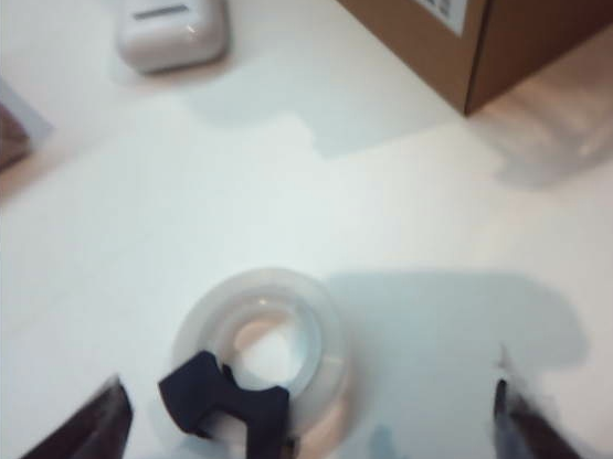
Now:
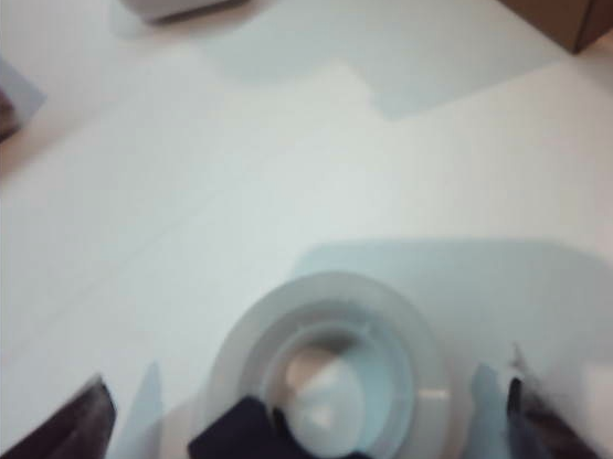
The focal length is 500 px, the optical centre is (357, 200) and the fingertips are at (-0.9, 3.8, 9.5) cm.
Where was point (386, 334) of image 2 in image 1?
[306, 312]
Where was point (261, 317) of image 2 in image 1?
[216, 297]
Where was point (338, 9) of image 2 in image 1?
[293, 71]
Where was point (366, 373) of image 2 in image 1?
[291, 339]
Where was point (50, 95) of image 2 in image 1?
[57, 127]
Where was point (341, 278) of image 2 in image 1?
[278, 272]
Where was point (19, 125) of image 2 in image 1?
[32, 150]
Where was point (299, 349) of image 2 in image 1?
[245, 321]
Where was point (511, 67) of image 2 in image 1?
[419, 123]
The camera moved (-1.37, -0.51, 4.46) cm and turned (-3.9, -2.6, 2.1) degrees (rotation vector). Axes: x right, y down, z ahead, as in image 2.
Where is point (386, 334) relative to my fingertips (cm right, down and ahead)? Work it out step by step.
In image 1: (306, 312)
Lens distortion: small
Corrected for the turn = (306, 312) rotated by (3.9, 2.6, -2.1) degrees = (333, 278)
Parallax in y = 278 - 334 = -56 px
Pixels from centre = 278 - 200 = 78 px
Depth = (focal length * move down - pixels from centre * move ahead) / parallax = (500 * (-0.51) - 78 * 4.46) / (-56) = (-255 - 347.88) / (-56) = -602.88 / (-56) = 10.8 cm
Right of the camera = (x - centre x) * depth / focal length = (386 - 357) * 10.8 / 500 = 0.6 cm
Down from the camera = (y - centre y) * depth / focal length = (334 - 200) * 10.8 / 500 = 2.9 cm
Offset = (right, down, depth) - fingertips = (0.6, 2.9, 10.8) - (-0.9, 3.8, 9.5) = (1.5, -0.9, 1.3) cm
Between the fingers? no
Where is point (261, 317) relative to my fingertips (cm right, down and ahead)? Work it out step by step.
In image 1: (216, 297)
Lens distortion: small
Corrected for the turn = (216, 297) rotated by (3.9, 2.6, -2.1) degrees = (245, 266)
Parallax in y = 266 - 317 = -51 px
Pixels from centre = 266 - 200 = 66 px
Depth = (focal length * move down - pixels from centre * move ahead) / parallax = (500 * (-0.51) - 66 * 4.46) / (-51) = (-255 - 294.36) / (-51) = -549.36 / (-51) = 10.8 cm
Right of the camera = (x - centre x) * depth / focal length = (261 - 357) * 10.8 / 500 = -2.1 cm
Down from the camera = (y - centre y) * depth / focal length = (317 - 200) * 10.8 / 500 = 2.5 cm
Offset = (right, down, depth) - fingertips = (-2.1, 2.5, 10.8) - (-0.9, 3.8, 9.5) = (-1.2, -1.3, 1.3) cm
Between the fingers? no
